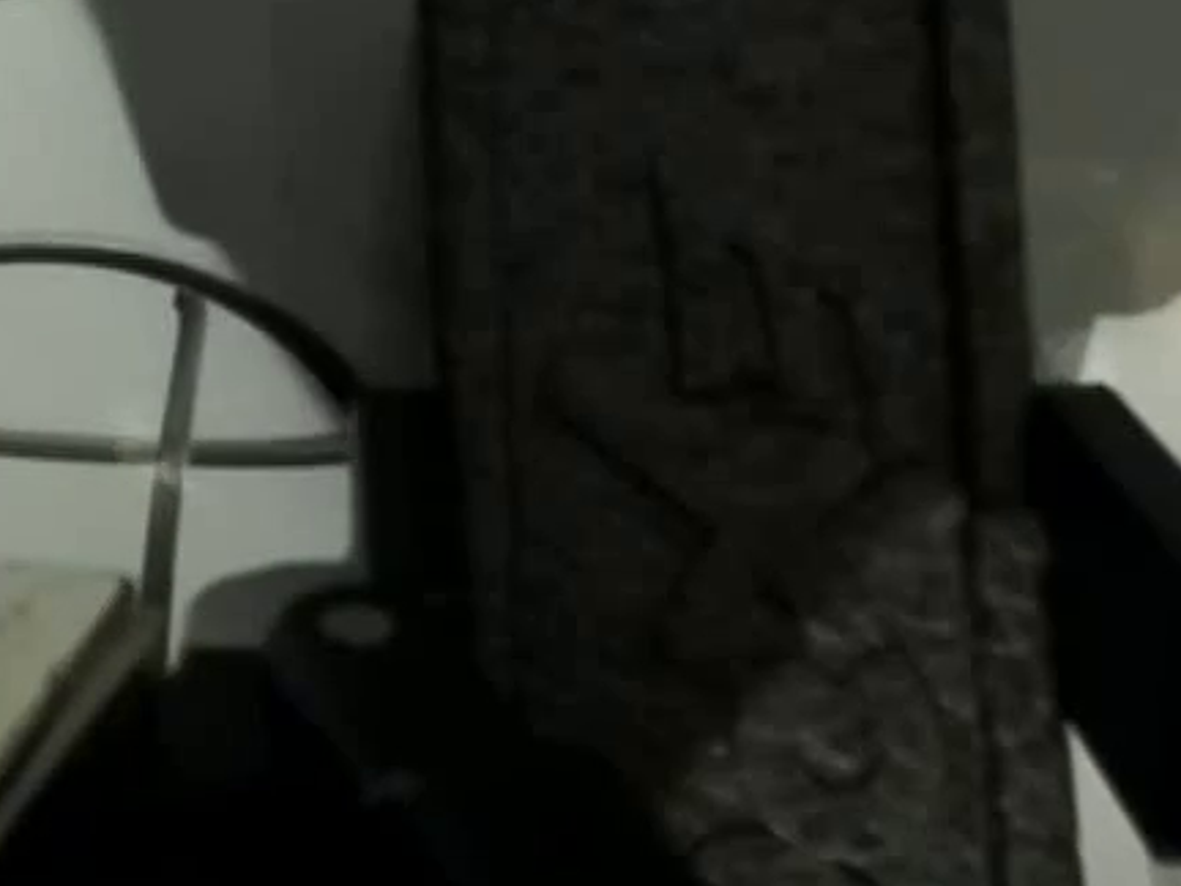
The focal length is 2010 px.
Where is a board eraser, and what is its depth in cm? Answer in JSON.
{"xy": [714, 228], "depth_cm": 15.6}
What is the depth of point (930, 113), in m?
0.159
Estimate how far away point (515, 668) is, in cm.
14.9
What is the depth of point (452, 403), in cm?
15.3
